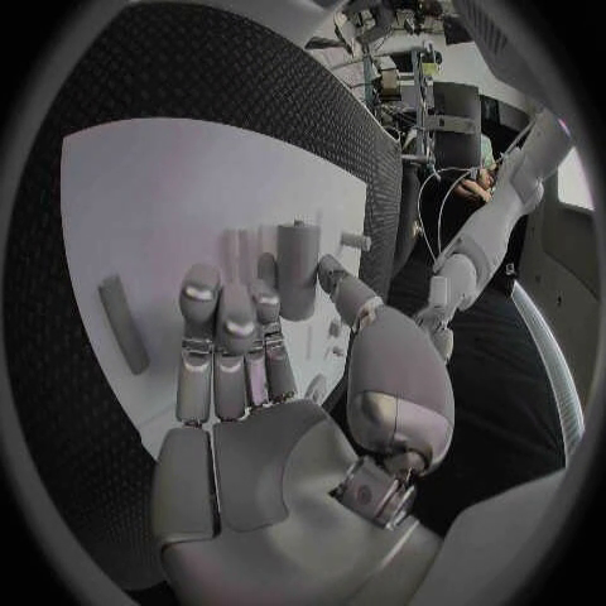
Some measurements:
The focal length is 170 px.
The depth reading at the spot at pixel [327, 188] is 19.9cm.
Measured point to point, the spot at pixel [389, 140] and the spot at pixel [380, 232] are 22.3cm apart.
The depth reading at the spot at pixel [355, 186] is 25.3cm.
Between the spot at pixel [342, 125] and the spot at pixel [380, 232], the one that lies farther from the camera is the spot at pixel [380, 232].
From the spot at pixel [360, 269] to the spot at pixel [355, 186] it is 14.4cm.
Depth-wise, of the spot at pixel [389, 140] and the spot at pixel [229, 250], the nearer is the spot at pixel [229, 250].
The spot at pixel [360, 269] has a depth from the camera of 34.9cm.
